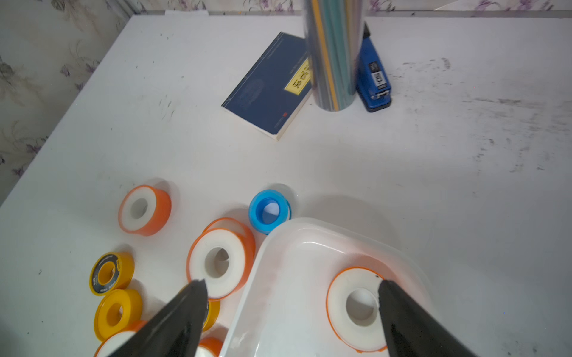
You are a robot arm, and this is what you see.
**Quick check: fingertips to the blue stapler, along the approach axis, how far?
A) 24.0 cm B) 51.1 cm**
A

**The dark blue notebook: how far above or below the gripper axis, as the wrist camera sees it?
A) 5.9 cm down B) 5.9 cm up**
B

**In gripper coordinates, how is the tall cylinder offset from the fingertips?
A) 5.3 cm to the right, 10.2 cm down and 20.3 cm forward B) 5.3 cm to the right, 10.2 cm up and 20.3 cm forward C) 5.3 cm to the left, 10.2 cm down and 20.3 cm forward D) 5.3 cm to the left, 10.2 cm up and 20.3 cm forward**
B

**i need the depth for the boxed orange roll
A) 20.7 cm B) 42.9 cm**
A

**Should the hand be moved left or right to match up with the boxed orange roll?
A) right B) left**
A

**which way to nudge the arm for the dark blue notebook, left or right
A) right B) left**
B

**Would the dark blue notebook remain out ahead of the end effector after it moves 70 cm forward?
A) Yes B) No**
B

**Side of the blue stapler with respect to the end effector: left or right?
A) right B) left**
A

